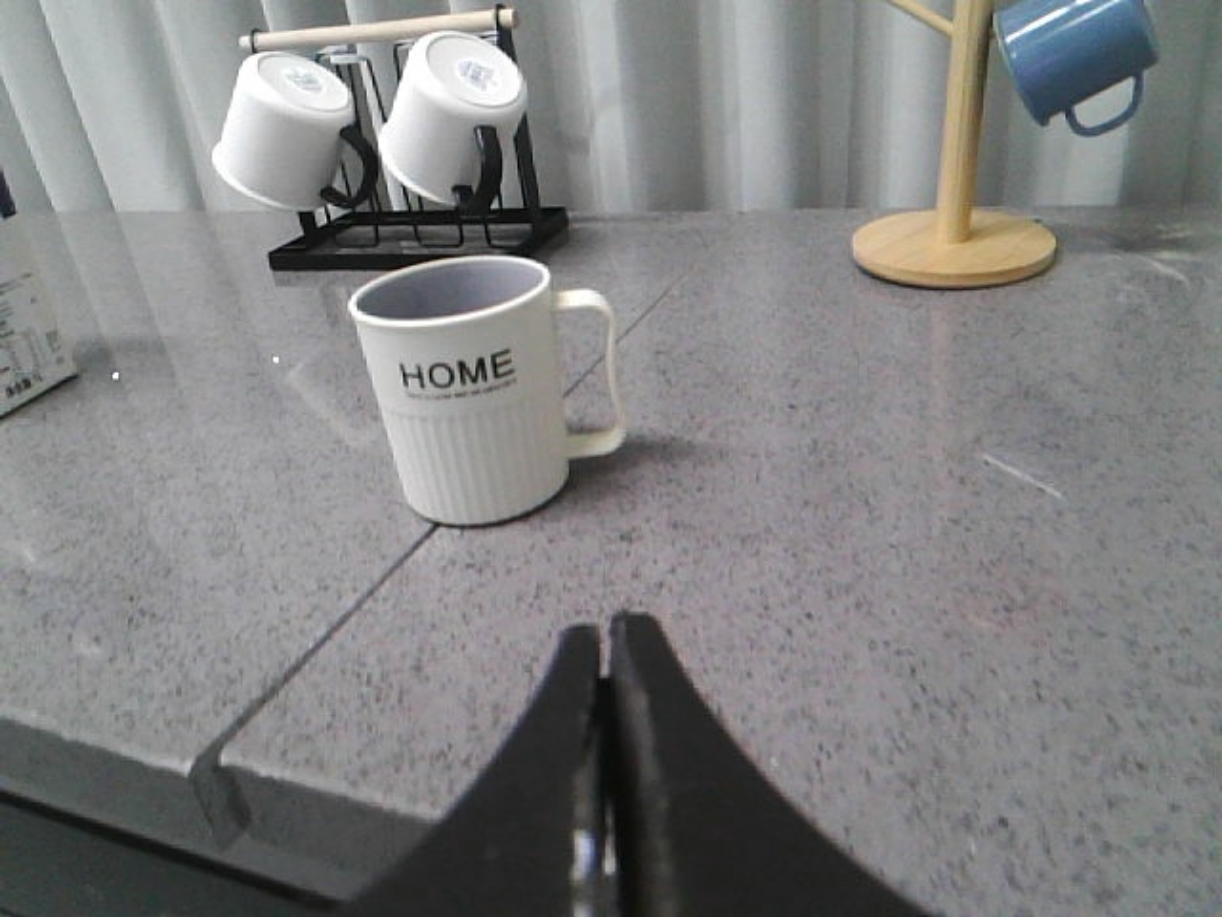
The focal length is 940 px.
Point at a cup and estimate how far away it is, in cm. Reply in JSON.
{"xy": [455, 333], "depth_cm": 35.1}
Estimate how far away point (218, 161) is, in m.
0.73
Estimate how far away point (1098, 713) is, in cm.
27.4
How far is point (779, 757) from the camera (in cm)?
27.2
